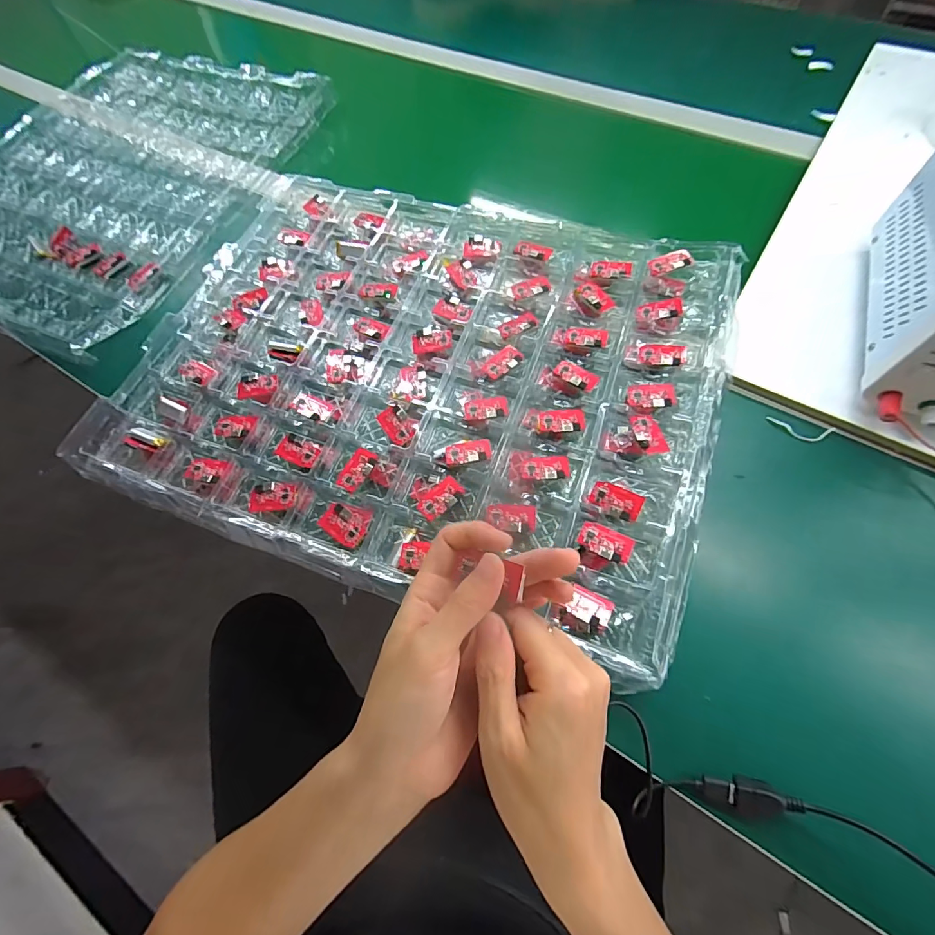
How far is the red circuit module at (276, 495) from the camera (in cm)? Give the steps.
Opposite edges: (248, 497), (297, 497)
Actual size: about 3.8 cm
Apparent size = 297 - 248 = 49 px
Focal length: about 440 px
Distance from the camera = focal length * actual size / apparent size = 440 * 3.8 / 49 = 34.1 cm
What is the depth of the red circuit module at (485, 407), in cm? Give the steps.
Opposite edges: (462, 412), (508, 406)
Actual size: about 3.8 cm
Apparent size = sqrt((508 - 462)^2 + (412 - 406)^2) = 46 px
Distance from the camera = focal length * actual size / apparent size = 440 * 3.8 / 46 = 36.3 cm
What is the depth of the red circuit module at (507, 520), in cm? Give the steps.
Opposite edges: (484, 518), (536, 520)
Actual size: about 3.8 cm
Apparent size = sqrt((536 - 484)^2 + (520 - 518)^2) = 52 px
Distance from the camera = focal length * actual size / apparent size = 440 * 3.8 / 52 = 32.2 cm
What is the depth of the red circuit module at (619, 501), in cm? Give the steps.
Opposite edges: (590, 489), (640, 512)
Actual size: about 3.9 cm
Apparent size = sqrt((640 - 590)^2 + (512 - 489)^2) = 55 px
Distance from the camera = focal length * actual size / apparent size = 440 * 3.9 / 55 = 31.2 cm
